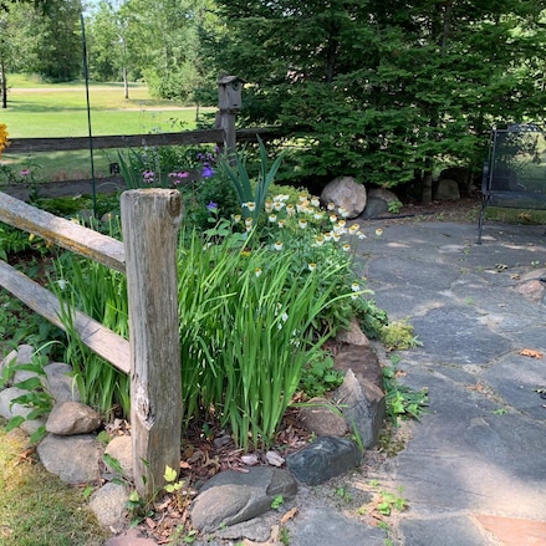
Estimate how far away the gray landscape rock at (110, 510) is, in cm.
217.1
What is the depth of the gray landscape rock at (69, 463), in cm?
239.1
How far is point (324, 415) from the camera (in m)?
2.48
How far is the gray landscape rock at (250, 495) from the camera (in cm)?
210.4
